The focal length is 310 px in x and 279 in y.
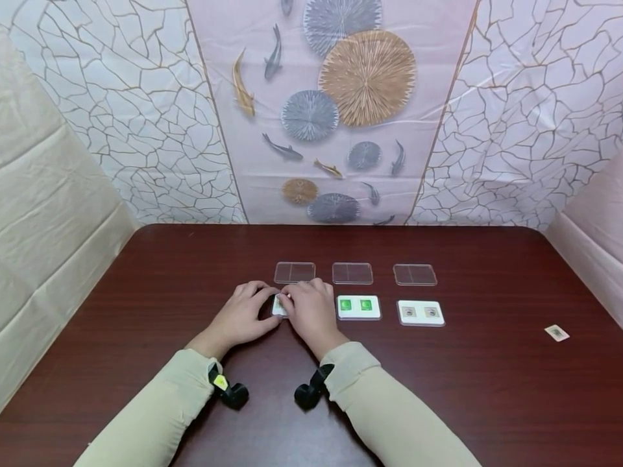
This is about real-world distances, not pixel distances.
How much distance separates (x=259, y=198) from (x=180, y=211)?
209 mm

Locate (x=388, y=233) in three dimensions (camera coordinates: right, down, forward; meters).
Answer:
(0.190, 0.000, 0.770)

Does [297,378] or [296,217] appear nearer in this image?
[297,378]

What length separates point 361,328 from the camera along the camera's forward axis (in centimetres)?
56.3

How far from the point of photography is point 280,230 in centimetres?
80.2

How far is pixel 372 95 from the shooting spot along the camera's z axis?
1.674ft

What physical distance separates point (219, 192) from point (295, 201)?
0.17 metres

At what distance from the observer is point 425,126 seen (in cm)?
54.7

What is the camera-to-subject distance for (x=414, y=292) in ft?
2.00

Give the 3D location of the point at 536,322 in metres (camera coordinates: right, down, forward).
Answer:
(0.411, 0.180, 0.556)

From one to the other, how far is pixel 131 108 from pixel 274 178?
0.923 feet

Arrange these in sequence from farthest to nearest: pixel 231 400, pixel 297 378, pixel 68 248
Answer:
pixel 68 248 > pixel 297 378 > pixel 231 400

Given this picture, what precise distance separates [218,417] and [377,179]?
0.53 metres

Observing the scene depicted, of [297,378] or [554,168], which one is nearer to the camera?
[297,378]

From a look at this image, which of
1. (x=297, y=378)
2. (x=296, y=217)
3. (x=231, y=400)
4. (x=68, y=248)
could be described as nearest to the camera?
(x=231, y=400)

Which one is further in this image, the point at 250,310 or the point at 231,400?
the point at 250,310

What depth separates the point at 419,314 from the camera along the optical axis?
22.39 inches

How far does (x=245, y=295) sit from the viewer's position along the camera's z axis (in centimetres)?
56.9

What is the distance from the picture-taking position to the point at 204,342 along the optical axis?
1.601 feet

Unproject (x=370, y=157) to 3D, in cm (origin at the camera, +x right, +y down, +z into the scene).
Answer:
(11.4, -16.3, 60.3)

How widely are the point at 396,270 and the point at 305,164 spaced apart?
30.9 cm

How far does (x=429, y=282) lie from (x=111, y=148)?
69.7cm

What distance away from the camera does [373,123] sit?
1.796 feet
